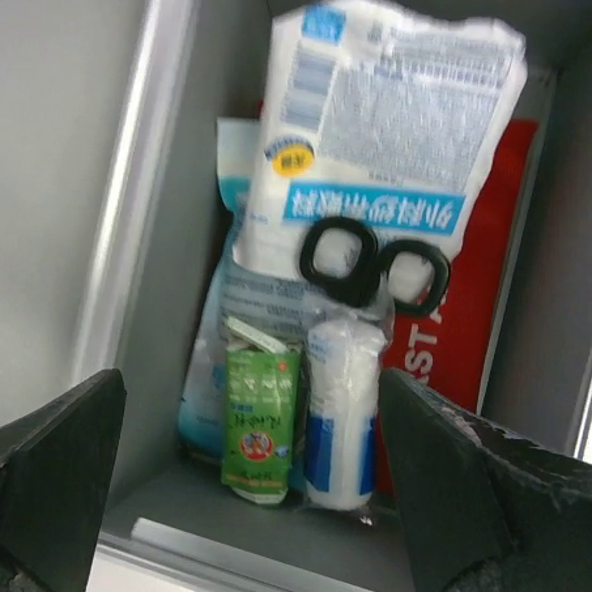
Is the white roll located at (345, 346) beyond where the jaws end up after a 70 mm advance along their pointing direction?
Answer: no
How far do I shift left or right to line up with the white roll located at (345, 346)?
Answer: right: 1.5 in
